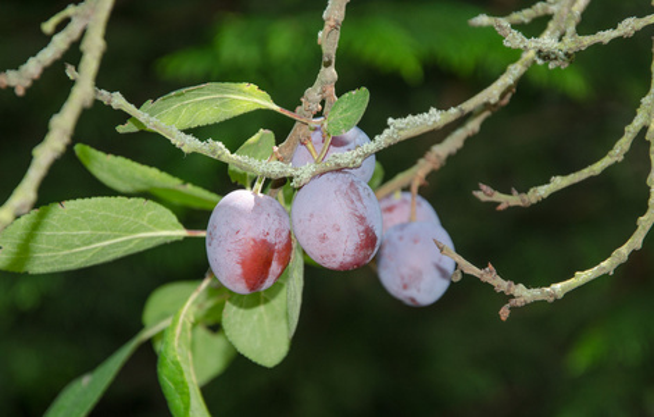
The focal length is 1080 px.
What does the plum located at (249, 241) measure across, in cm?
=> 3 centimeters
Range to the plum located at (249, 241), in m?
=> 0.41 meters
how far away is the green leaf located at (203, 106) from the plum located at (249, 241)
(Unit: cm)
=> 6 centimeters
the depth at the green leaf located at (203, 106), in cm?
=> 42 centimeters
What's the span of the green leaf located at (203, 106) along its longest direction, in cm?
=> 6 centimeters
